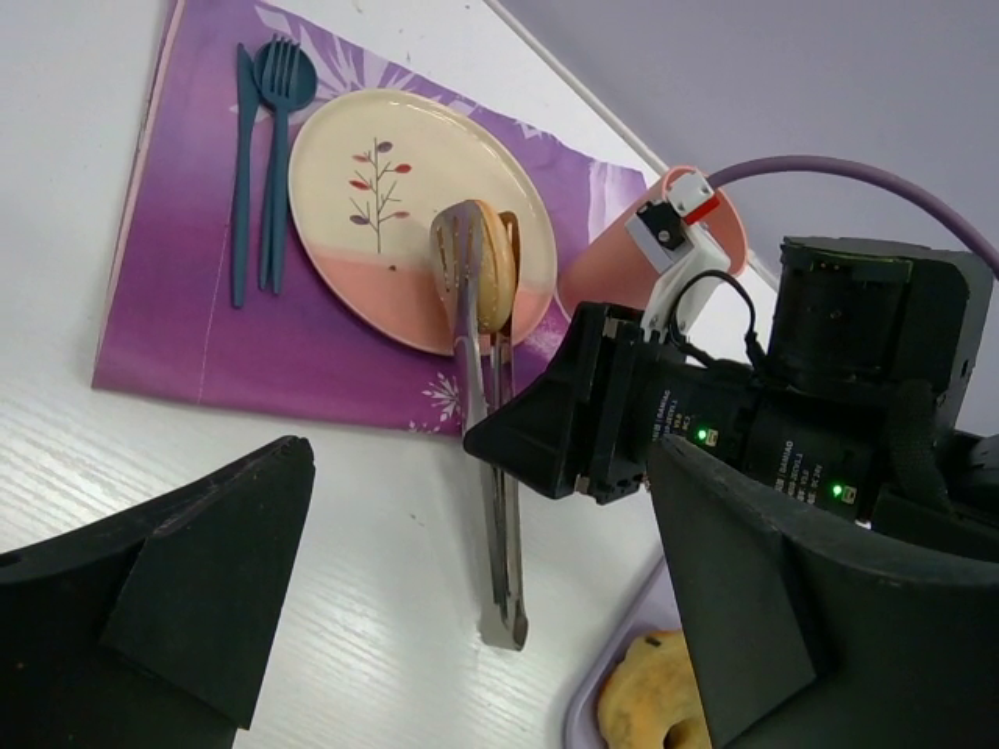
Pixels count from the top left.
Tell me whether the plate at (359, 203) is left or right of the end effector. left
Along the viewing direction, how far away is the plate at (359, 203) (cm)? roughly 40.1 cm
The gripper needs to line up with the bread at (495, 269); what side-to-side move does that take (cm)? right by 0.2 cm
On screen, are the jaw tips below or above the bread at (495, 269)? below
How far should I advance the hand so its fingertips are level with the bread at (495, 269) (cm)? roughly 19.1 cm
